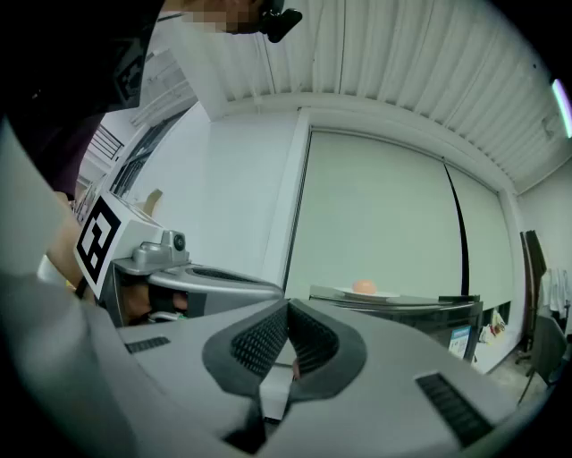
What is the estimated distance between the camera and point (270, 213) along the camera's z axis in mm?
822

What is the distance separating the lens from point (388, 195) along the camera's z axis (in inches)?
38.13

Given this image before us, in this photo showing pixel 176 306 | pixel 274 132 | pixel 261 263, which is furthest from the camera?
pixel 274 132

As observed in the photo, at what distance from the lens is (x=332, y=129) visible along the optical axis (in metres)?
1.218

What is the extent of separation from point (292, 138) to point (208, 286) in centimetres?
119.9

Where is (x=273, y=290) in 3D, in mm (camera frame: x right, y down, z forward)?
(-13, 54, 113)

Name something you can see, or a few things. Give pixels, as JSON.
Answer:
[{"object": "fridge sticker", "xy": [460, 343]}]

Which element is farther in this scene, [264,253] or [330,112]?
[330,112]

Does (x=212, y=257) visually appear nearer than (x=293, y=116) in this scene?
Yes

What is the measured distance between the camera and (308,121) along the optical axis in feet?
3.734

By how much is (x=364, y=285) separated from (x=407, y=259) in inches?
36.13

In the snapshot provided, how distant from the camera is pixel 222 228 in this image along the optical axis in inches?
33.07

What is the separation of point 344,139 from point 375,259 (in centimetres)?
118.1

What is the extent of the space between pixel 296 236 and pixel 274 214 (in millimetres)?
240

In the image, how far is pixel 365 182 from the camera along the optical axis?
101.9 centimetres

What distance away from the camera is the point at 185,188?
3.302 feet

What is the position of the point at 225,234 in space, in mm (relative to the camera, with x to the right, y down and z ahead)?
(-406, 34, 824)

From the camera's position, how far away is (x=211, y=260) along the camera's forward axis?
781 millimetres
